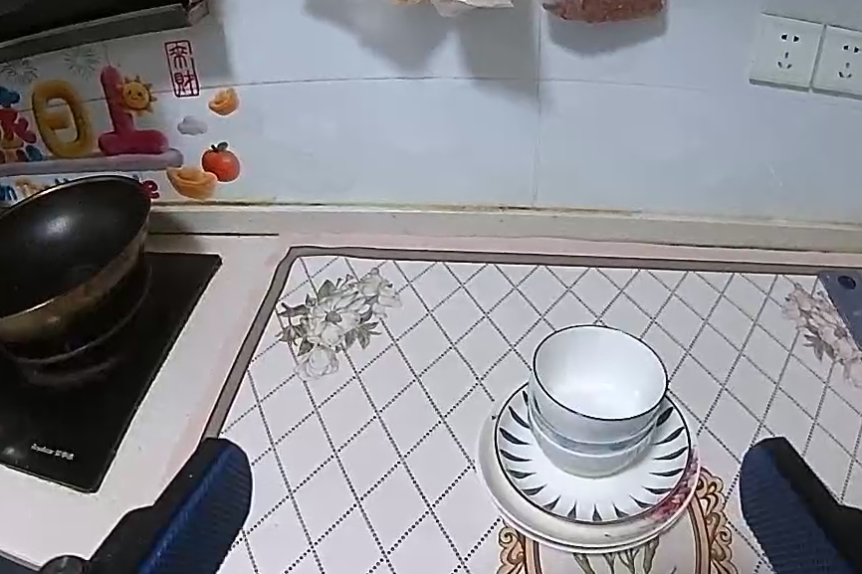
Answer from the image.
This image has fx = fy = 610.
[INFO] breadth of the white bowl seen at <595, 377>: 108 millimeters.
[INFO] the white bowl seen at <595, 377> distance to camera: 518 millimeters.
